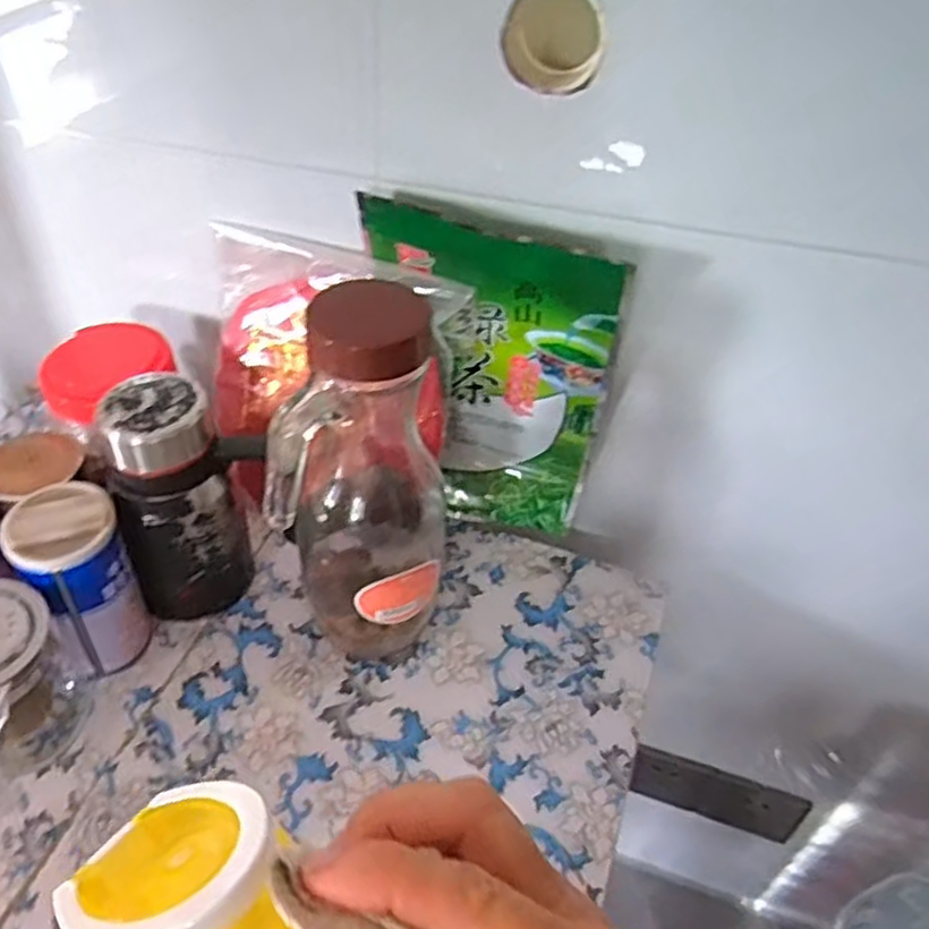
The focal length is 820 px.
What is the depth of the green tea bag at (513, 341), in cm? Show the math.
Edges: (527, 238), (459, 516)
Actual size: about 20.0 cm
Size in the image = sqrt((527 - 459)^2 + (516 - 238)^2) = 286 px
Depth = focal length * actual size / size in the image = 820 * 20.0 / 286 = 57.3 cm
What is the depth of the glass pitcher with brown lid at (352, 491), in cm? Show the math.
Edges: (354, 279), (352, 658)
Actual size: about 22.8 cm
Size in the image = sqrt((354 - 352)^2 + (658 - 279)^2) = 379 px
Depth = focal length * actual size / size in the image = 820 * 22.8 / 379 = 49.3 cm
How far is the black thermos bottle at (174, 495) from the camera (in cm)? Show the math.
Edges: (137, 376), (212, 615)
Actual size: about 16.8 cm
Size in the image = sqrt((212 - 137)^2 + (615 - 376)^2) = 250 px
Depth = focal length * actual size / size in the image = 820 * 16.8 / 250 = 55.1 cm
